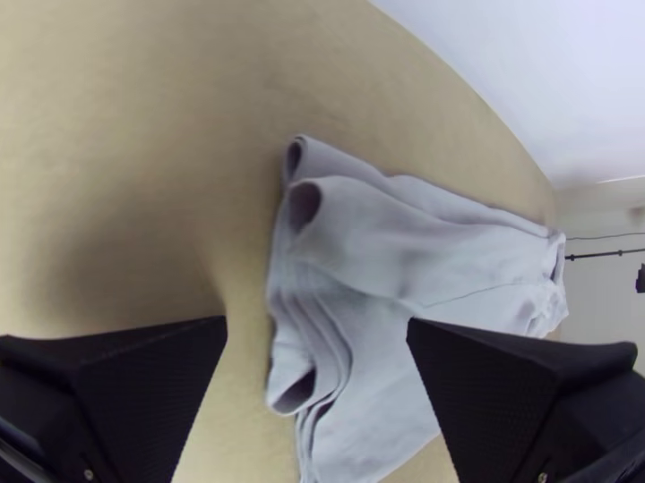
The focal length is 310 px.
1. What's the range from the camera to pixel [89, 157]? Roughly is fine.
About 8 cm.
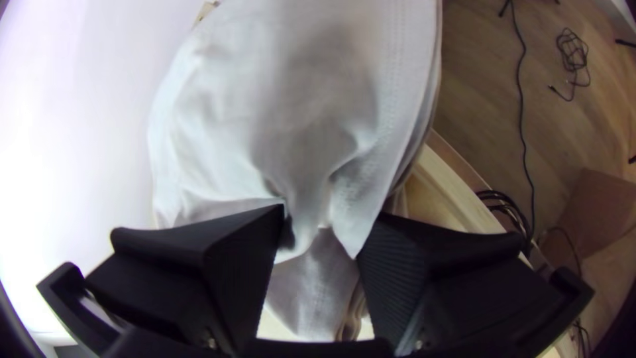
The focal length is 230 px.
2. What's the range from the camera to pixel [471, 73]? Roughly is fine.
About 70 cm.
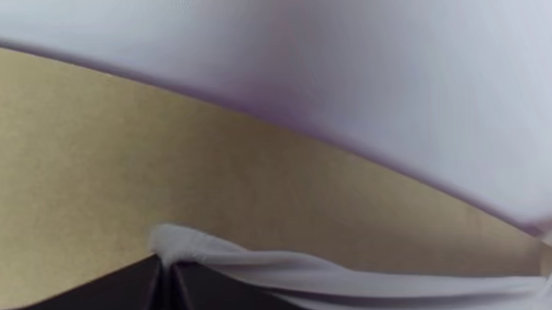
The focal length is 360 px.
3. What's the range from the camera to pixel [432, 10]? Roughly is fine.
About 15 cm.
